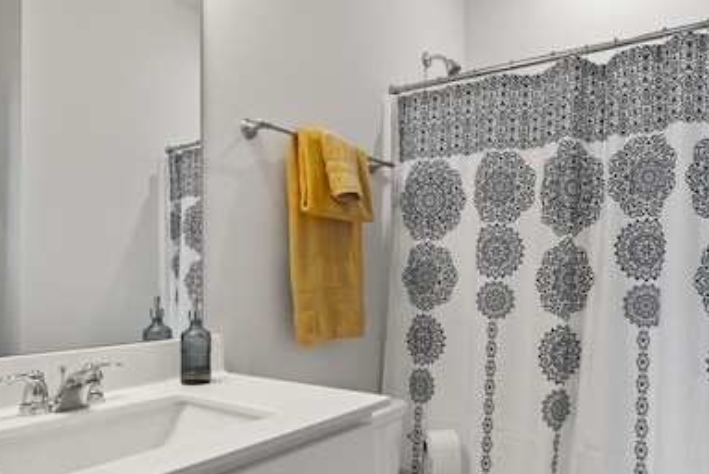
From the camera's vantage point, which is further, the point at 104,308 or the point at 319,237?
the point at 319,237

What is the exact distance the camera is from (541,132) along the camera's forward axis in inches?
68.9

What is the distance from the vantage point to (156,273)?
1.31 meters

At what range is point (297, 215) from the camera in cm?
158

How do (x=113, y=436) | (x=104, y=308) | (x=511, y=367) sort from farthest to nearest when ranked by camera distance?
1. (x=511, y=367)
2. (x=104, y=308)
3. (x=113, y=436)

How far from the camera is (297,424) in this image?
882 millimetres

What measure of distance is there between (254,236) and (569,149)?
98 centimetres

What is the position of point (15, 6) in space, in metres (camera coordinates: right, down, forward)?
(-0.64, -0.43, 1.12)

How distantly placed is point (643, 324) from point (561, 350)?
0.79 feet

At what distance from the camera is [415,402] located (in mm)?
1887

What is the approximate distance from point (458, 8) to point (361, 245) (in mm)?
1439

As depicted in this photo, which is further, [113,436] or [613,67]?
[613,67]

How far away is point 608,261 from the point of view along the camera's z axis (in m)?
1.59

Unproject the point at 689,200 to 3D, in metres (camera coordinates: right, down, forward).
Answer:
(0.91, -0.09, 1.48)

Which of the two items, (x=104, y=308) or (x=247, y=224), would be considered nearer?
(x=104, y=308)

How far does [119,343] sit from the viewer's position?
48.0 inches

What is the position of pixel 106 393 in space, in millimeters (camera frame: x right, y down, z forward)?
(-519, 331, 1142)

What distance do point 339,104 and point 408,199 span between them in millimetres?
404

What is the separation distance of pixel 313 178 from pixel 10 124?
73cm

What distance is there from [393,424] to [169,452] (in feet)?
3.23

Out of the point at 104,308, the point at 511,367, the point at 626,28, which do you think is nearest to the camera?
the point at 104,308

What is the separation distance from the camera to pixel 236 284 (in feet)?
4.85

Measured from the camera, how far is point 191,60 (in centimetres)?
142
